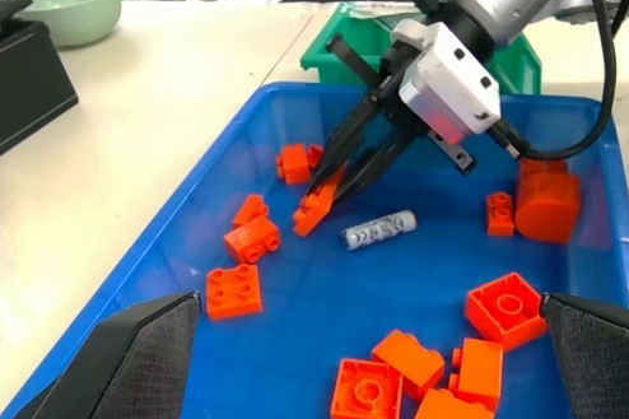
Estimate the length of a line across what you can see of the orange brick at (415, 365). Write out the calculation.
Actual span ≈ 3.1 cm
Opposite edges: (388, 336), (433, 385)
Span in the image = √((433 - 388)² + (385 - 336)²) = 67 px
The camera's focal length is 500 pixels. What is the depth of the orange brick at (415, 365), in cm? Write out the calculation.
Depth = focal length · actual span / span in the image = 500 · 3.1 / 67 = 23.1 cm
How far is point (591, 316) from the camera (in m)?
0.086
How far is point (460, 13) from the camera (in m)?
0.270
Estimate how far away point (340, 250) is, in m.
0.313
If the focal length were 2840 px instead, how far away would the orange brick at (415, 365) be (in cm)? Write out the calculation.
Depth = focal length · actual span / span in the image = 2840 · 3.1 / 67 = 131.4 cm
